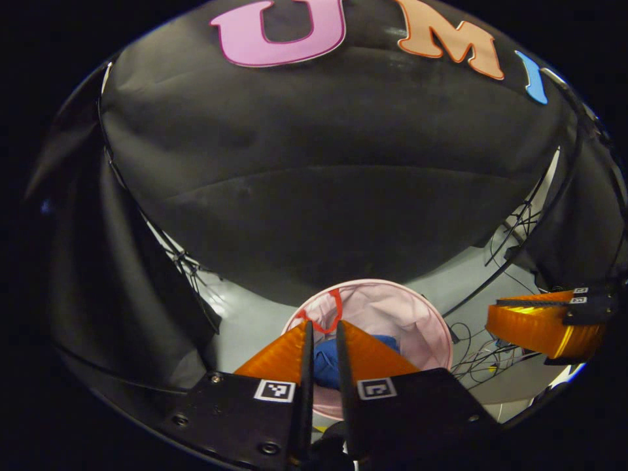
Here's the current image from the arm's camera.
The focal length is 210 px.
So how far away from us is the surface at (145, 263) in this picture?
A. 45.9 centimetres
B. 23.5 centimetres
A
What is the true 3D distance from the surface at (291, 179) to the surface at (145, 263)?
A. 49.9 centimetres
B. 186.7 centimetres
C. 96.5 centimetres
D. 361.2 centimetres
A
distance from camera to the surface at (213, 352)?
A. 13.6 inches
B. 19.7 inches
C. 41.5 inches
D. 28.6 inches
D
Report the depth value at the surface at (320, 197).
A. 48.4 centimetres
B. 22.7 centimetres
A
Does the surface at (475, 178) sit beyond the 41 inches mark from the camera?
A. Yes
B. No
B
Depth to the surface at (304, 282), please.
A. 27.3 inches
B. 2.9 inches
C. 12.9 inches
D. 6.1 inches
A
